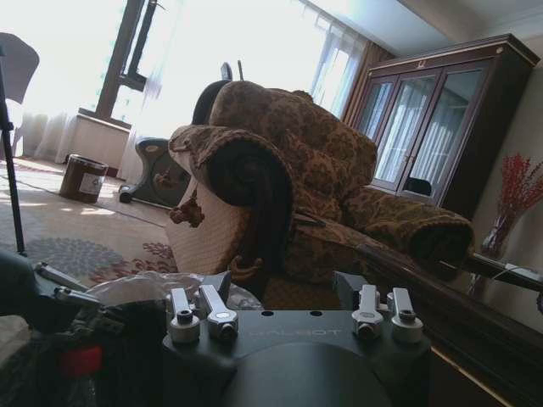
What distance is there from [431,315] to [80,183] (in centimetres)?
212.7

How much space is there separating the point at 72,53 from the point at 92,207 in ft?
5.737

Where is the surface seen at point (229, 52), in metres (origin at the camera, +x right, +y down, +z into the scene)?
(-0.376, -1.528, 3.287)

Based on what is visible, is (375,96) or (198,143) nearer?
(198,143)

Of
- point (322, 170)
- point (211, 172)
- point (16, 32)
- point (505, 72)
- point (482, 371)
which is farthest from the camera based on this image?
point (16, 32)

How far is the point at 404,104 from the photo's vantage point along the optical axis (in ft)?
10.337

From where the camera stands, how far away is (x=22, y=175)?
2245 mm

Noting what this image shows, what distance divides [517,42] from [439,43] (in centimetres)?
89.5

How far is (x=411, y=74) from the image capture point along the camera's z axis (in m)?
3.077

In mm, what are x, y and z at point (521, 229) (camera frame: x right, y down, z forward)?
(1798, 165, 2316)

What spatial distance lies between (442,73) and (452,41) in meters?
0.540

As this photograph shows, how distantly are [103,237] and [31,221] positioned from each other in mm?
313

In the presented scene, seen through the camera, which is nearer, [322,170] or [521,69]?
[322,170]

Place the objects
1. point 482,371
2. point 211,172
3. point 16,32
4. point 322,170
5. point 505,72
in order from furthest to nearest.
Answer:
point 16,32 → point 505,72 → point 322,170 → point 211,172 → point 482,371

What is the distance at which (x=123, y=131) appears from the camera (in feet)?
10.690

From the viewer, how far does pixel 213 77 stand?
3.243 metres

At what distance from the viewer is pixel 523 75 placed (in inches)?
97.76

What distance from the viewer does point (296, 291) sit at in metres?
1.120

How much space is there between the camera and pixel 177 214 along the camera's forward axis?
2.972 ft

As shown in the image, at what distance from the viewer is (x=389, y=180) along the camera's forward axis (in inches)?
123.11

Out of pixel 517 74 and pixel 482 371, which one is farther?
pixel 517 74

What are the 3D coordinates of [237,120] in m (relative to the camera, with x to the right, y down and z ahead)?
(-0.131, -0.381, 1.482)

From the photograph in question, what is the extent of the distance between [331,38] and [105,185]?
2.748 m
